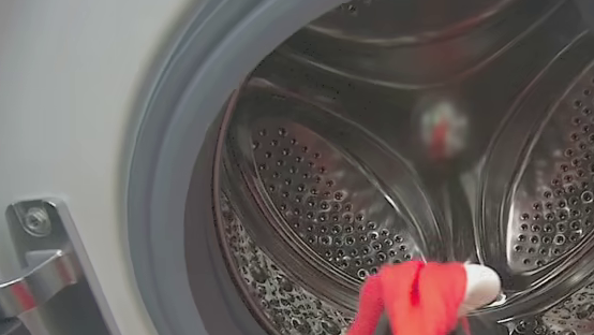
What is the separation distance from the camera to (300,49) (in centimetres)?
52.1

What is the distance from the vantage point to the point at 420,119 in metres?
0.52

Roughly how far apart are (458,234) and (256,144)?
0.24 m

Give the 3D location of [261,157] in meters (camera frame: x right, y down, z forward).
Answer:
(-0.035, -0.009, 0.588)

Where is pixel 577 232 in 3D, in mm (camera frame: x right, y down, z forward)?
(313, 68, 537)

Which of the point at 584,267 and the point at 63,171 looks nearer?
the point at 63,171

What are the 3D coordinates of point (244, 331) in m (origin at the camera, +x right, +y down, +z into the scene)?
(-0.031, 0.097, 0.311)

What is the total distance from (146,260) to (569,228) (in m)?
0.47

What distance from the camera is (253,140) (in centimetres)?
58.3

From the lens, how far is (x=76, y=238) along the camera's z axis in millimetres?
262

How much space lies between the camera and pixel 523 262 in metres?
0.56

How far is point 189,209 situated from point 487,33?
1.093 ft

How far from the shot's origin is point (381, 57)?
496 mm

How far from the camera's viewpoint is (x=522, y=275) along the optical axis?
0.56 m

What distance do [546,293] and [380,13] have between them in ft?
1.16

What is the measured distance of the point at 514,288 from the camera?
1.844ft

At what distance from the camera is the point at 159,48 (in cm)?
22.8

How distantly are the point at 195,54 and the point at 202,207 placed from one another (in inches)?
3.38

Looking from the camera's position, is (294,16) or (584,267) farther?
(584,267)

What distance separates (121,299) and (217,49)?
13.3 centimetres
